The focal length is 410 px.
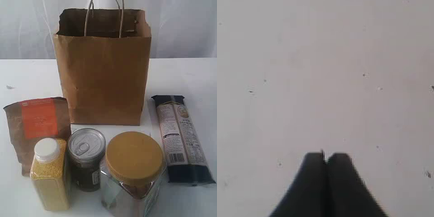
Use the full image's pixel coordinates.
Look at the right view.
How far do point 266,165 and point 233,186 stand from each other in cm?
2.3

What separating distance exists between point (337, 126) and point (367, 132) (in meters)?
0.021

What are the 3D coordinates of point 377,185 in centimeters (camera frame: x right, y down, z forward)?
(3.1, 4.6, 24.7)

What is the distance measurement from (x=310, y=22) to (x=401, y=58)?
9.3 cm

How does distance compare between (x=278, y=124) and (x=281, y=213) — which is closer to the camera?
(x=281, y=213)

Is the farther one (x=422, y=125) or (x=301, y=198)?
(x=422, y=125)

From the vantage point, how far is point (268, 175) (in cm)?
25.7

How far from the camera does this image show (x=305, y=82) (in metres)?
0.312

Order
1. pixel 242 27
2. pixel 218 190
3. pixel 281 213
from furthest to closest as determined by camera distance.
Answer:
pixel 242 27 → pixel 218 190 → pixel 281 213

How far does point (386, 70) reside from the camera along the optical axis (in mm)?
316

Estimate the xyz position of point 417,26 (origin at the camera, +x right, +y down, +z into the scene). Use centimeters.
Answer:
(8.1, -7.1, 35.3)

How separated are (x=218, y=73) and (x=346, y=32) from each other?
0.374 ft

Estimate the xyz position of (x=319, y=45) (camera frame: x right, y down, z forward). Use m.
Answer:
(-0.005, -0.054, 0.343)

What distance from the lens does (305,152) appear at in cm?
26.8

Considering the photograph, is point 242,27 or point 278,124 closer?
point 278,124

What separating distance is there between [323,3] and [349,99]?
132 millimetres

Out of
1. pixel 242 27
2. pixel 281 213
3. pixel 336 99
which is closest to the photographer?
pixel 281 213

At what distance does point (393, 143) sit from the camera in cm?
26.8

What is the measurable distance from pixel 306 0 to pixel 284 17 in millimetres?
34

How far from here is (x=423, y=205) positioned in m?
0.238

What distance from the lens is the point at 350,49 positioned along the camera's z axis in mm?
337

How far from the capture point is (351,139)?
0.272 metres

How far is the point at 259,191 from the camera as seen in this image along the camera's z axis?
25.0cm
